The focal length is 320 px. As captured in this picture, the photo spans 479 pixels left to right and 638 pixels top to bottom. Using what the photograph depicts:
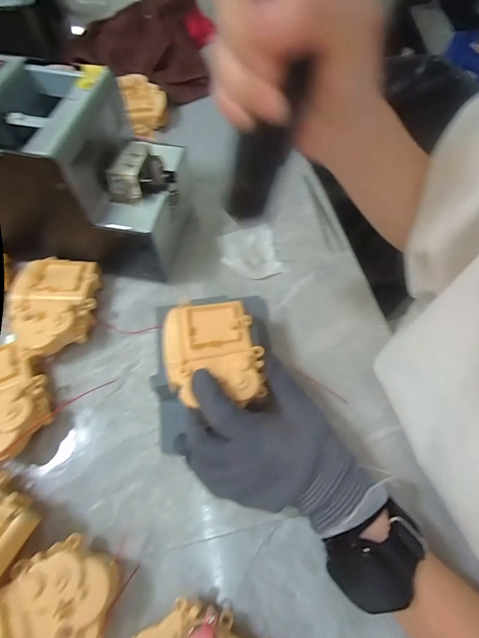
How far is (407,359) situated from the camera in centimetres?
26.3

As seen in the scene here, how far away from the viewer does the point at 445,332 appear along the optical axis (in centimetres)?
23.3

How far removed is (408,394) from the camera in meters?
0.267

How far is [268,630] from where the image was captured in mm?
224

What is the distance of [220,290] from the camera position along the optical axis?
1.148ft

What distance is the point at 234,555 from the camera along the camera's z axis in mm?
244

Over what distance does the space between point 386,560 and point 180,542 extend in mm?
144

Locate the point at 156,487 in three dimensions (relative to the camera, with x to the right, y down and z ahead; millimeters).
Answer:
(-67, 134, 262)

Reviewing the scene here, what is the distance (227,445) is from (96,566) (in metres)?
0.116

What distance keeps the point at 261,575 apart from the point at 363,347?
0.690ft

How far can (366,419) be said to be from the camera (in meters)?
0.291

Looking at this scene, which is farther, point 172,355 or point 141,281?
point 141,281

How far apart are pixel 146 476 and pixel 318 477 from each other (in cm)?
13.8

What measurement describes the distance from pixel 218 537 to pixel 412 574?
0.434 feet

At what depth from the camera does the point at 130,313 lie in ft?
1.098

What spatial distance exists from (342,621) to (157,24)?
0.790 metres

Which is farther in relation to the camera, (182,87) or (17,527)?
(182,87)

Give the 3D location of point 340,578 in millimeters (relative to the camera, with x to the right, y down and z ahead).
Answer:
(66, 169, 214)

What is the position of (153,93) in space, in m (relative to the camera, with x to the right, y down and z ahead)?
(-0.128, -0.336, 0.470)

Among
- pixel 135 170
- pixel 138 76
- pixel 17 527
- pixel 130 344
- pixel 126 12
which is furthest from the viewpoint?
pixel 126 12

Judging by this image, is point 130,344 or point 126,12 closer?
point 130,344

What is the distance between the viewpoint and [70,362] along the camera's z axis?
1.013 ft

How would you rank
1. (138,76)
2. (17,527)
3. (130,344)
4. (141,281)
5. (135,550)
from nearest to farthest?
(17,527) < (135,550) < (130,344) < (141,281) < (138,76)
